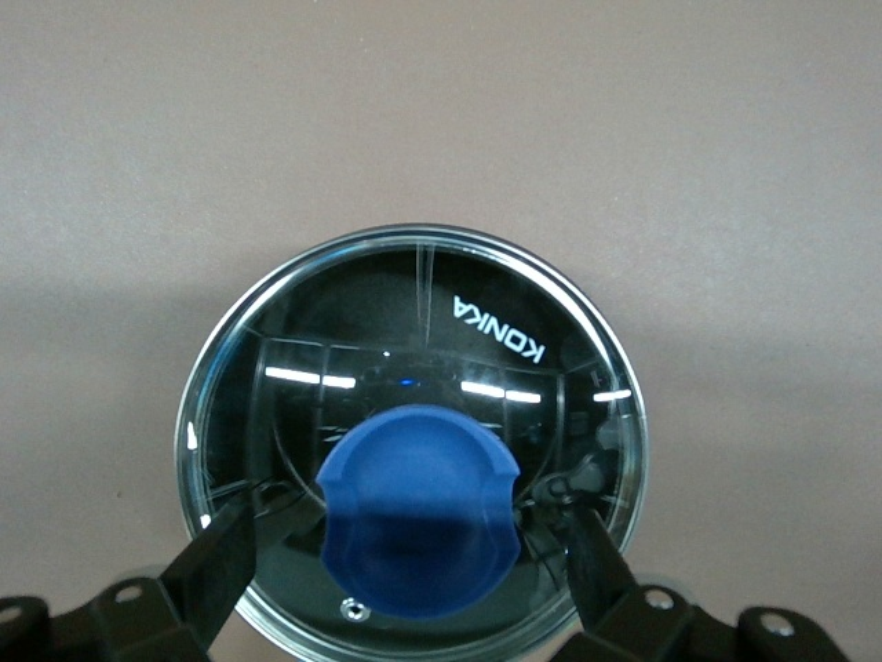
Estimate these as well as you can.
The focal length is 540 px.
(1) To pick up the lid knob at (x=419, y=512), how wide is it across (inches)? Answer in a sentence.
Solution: To fit around the lid knob at (x=419, y=512), the fingers should spread 2.0 in.
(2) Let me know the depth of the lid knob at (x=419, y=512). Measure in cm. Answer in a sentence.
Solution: The camera is separated from the lid knob at (x=419, y=512) by 14.9 cm.
